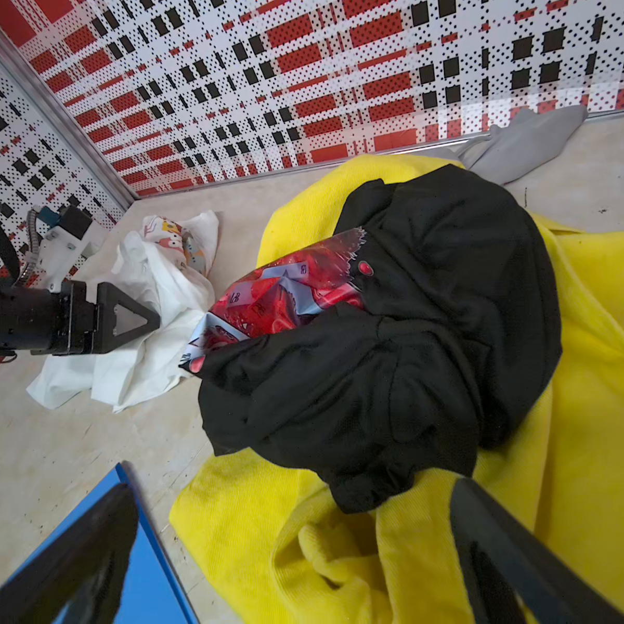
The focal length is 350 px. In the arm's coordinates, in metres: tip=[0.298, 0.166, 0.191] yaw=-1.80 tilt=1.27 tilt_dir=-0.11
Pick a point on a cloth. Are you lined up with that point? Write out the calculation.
Cloth: pixel (126, 375)
Where the gripper would land if it went straight down: (376, 576)
Error right in the image ≈ -0.258 m
Error up in the image ≈ 0.195 m
Image right, in the arm's axes = (cos(yaw), sin(yaw)) = (cos(-1.80), sin(-1.80)) = (-0.227, -0.974)
Image up, in the arm's axes = (-sin(yaw), cos(yaw)) = (0.974, -0.227)
Move = error right * image right + error up * image up = -0.258 * (-0.227, -0.974) + 0.195 * (0.974, -0.227) = (0.248, 0.207) m
Goal = tip + move = (0.298, 0.166) + (0.248, 0.207) = (0.546, 0.373) m
Distance to move = sqrt(0.248^2 + 0.207^2) = 0.323 m
Lined up (within 0.02 m)? 0.323 >= 0.02, so no
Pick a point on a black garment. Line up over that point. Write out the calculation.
Black garment: pixel (372, 395)
Where the gripper would land if it went straight down: (376, 576)
Error right in the image ≈ 0.016 m
Error up in the image ≈ 0.072 m
Image right, in the arm's axes = (cos(yaw), sin(yaw)) = (cos(-1.80), sin(-1.80)) = (-0.227, -0.974)
Image up, in the arm's axes = (-sin(yaw), cos(yaw)) = (0.974, -0.227)
Move = error right * image right + error up * image up = 0.016 * (-0.227, -0.974) + 0.072 * (0.974, -0.227) = (0.066, -0.032) m
Goal = tip + move = (0.298, 0.166) + (0.066, -0.032) = (0.364, 0.134) m
Distance to move = sqrt(0.066^2 + (-0.032)^2) = 0.073 m
Lined up already (within 0.02 m)? 0.073 >= 0.02, so no
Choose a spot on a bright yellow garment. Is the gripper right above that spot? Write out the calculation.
Bright yellow garment: pixel (608, 471)
Where the gripper would land if it went straight down: (376, 576)
Error right in the image ≈ 0.114 m
Error up in the image ≈ 0.031 m
Image right, in the arm's axes = (cos(yaw), sin(yaw)) = (cos(-1.80), sin(-1.80)) = (-0.227, -0.974)
Image up, in the arm's axes = (-sin(yaw), cos(yaw)) = (0.974, -0.227)
Move = error right * image right + error up * image up = 0.114 * (-0.227, -0.974) + 0.031 * (0.974, -0.227) = (0.004, -0.118) m
Goal = tip + move = (0.298, 0.166) + (0.004, -0.118) = (0.302, 0.048) m
Distance to move = sqrt(0.004^2 + (-0.118)^2) = 0.118 m
Lined up (within 0.02 m)? 0.118 >= 0.02, so no
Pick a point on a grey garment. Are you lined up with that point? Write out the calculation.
Grey garment: pixel (521, 146)
Where the gripper would land if it went straight down: (376, 576)
Error right in the image ≈ 0.214 m
Error up in the image ≈ 0.349 m
Image right, in the arm's axes = (cos(yaw), sin(yaw)) = (cos(-1.80), sin(-1.80)) = (-0.227, -0.974)
Image up, in the arm's axes = (-sin(yaw), cos(yaw)) = (0.974, -0.227)
Move = error right * image right + error up * image up = 0.214 * (-0.227, -0.974) + 0.349 * (0.974, -0.227) = (0.291, -0.288) m
Goal = tip + move = (0.298, 0.166) + (0.291, -0.288) = (0.589, -0.122) m
Distance to move = sqrt(0.291^2 + (-0.288)^2) = 0.409 m
Lined up (within 0.02 m)? 0.409 >= 0.02, so no
